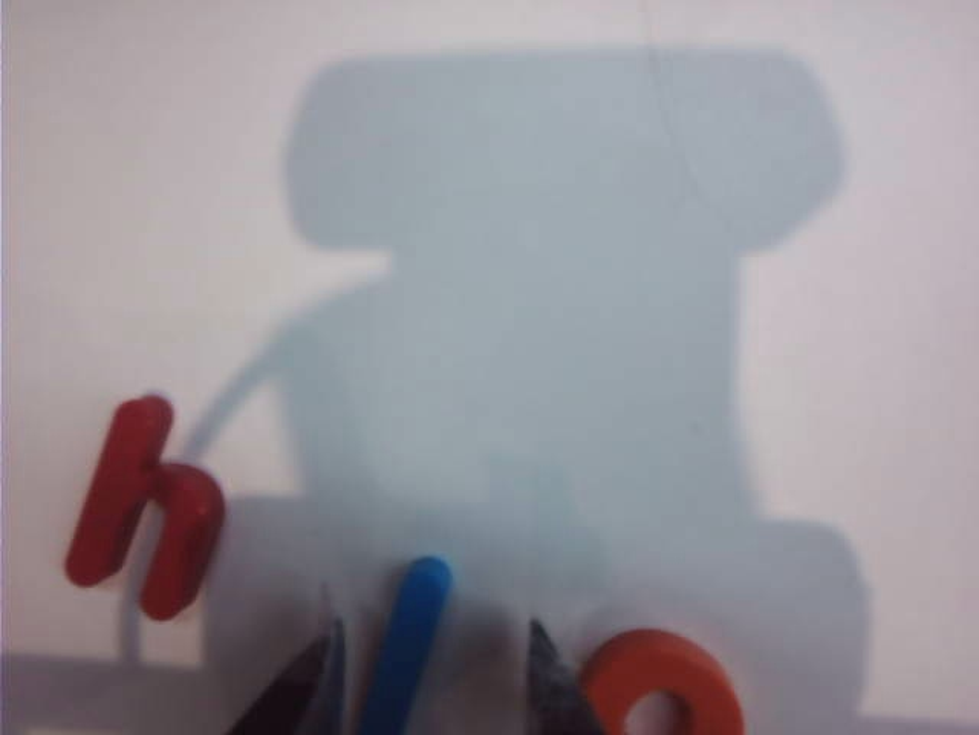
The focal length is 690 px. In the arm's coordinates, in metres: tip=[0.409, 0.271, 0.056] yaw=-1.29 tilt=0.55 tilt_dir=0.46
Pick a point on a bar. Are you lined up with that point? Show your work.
Bar: at (406, 645)
Where the gripper would land: (445, 613)
Offset right in the image: about -0.007 m
Offset up in the image: about -0.005 m
Image right, in the arm's axes = (cos(yaw), sin(yaw)) = (cos(-1.29), sin(-1.29)) = (0.277, -0.961)
Image up, in the arm's axes = (-sin(yaw), cos(yaw)) = (0.961, 0.277)
Move = offset right * image right + offset up * image up = -0.007 * (0.277, -0.961) + (-0.005) * (0.961, 0.277) = (-0.007, 0.005) m
New position = tip + move = (0.409, 0.271) + (-0.007, 0.005) = (0.402, 0.276) m
Length of the move = sqrt((-0.007)^2 + 0.005^2) = 0.009 m
Lined up (within 0.02 m)? 0.009 < 0.02, so yes
